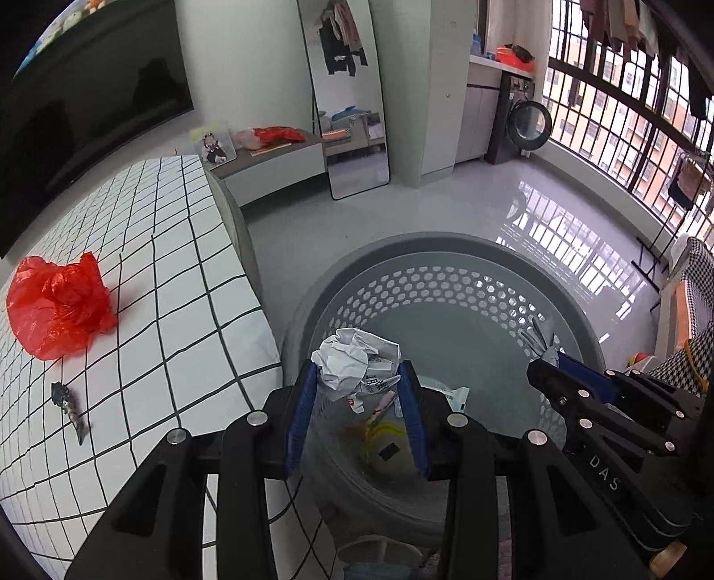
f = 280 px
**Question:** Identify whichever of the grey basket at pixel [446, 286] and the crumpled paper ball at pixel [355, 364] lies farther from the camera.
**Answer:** grey basket

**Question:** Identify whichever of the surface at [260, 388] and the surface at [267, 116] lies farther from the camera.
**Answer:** surface at [267, 116]

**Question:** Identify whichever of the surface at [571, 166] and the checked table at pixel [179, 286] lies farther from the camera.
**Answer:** surface at [571, 166]

